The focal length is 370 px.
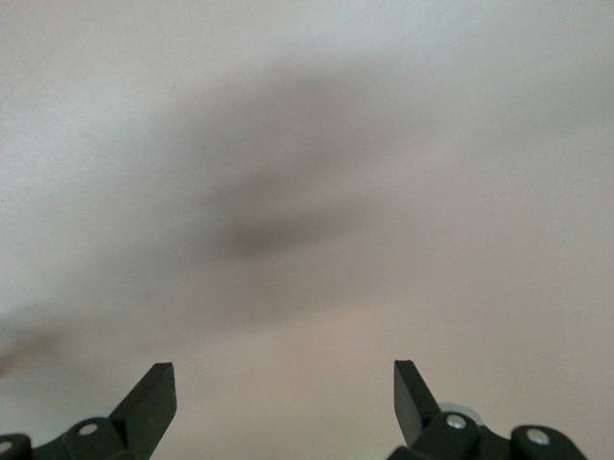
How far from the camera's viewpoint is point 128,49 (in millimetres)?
321

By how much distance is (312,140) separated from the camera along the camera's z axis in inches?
13.47

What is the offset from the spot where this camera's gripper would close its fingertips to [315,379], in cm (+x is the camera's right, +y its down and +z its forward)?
(1.8, 13.1, 31.4)

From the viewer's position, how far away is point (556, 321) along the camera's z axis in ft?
1.33

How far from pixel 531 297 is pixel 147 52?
44.8cm

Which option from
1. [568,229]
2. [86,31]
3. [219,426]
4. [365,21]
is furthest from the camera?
[219,426]

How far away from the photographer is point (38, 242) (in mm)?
423

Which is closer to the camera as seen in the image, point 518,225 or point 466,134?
point 466,134

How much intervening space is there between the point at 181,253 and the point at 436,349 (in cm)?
31.5

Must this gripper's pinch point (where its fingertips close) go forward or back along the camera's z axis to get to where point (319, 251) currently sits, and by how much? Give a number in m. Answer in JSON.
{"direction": "forward", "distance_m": 0.229}

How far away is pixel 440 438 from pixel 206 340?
1.355 ft

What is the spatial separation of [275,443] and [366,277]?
1.048 feet

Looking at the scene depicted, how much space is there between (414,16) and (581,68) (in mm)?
142

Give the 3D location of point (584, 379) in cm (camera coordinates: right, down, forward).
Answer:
(33.0, 17.8, 44.1)

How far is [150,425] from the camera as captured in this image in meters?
0.12

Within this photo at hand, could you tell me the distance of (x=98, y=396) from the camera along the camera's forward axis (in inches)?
20.93

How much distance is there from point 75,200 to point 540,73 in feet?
1.51

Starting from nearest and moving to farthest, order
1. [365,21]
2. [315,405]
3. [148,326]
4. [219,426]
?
[365,21]
[148,326]
[315,405]
[219,426]

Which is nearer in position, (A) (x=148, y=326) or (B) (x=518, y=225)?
(B) (x=518, y=225)

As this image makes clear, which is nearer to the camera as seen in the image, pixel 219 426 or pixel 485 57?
pixel 485 57

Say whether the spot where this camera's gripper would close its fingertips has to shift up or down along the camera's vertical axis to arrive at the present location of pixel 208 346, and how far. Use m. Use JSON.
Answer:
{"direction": "down", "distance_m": 0.086}

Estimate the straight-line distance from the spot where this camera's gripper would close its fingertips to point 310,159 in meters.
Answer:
0.23

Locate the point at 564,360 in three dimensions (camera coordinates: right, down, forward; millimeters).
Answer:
(299, 152, 430)

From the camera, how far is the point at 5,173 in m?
0.39

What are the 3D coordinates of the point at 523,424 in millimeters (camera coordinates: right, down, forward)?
(281, 253, 483)

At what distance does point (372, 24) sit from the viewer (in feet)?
0.97

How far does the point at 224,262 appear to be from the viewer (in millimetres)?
411
